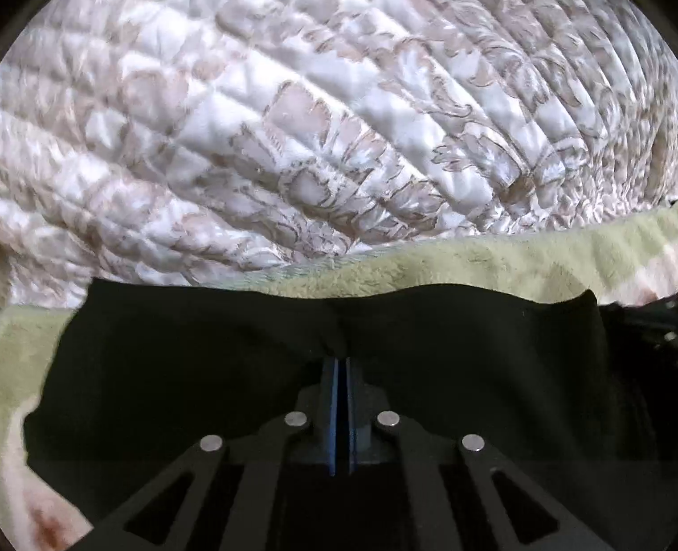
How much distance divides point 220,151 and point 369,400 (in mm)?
136

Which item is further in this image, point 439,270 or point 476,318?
point 439,270

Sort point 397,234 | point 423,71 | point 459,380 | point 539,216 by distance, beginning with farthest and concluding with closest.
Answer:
point 539,216 > point 397,234 > point 423,71 > point 459,380

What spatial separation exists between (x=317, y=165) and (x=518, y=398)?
0.15 m

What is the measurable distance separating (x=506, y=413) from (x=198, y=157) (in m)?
0.19

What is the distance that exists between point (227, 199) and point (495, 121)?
18.2 centimetres

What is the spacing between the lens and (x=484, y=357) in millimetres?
104

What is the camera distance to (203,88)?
0.10 metres

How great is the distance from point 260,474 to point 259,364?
0.06 meters

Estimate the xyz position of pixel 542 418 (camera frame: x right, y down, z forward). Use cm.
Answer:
(9.2, 6.2, 8.5)

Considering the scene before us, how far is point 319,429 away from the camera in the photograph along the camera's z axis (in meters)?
0.07

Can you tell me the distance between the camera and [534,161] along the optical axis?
0.16 metres

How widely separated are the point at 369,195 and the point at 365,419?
12.6cm

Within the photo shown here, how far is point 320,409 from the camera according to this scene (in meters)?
0.08

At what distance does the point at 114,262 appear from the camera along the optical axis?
146 millimetres

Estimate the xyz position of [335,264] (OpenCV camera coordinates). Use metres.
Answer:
(-0.002, -0.006, 0.152)

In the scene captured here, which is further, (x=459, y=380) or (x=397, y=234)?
(x=397, y=234)

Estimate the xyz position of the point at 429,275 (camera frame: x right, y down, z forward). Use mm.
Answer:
(47, 0, 136)

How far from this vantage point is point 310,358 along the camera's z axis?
11.3 centimetres

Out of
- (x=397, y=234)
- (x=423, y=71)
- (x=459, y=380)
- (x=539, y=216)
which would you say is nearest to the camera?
(x=459, y=380)

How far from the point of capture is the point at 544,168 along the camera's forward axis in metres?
0.17

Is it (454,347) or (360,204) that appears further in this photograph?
(360,204)

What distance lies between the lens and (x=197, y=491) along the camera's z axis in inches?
1.68
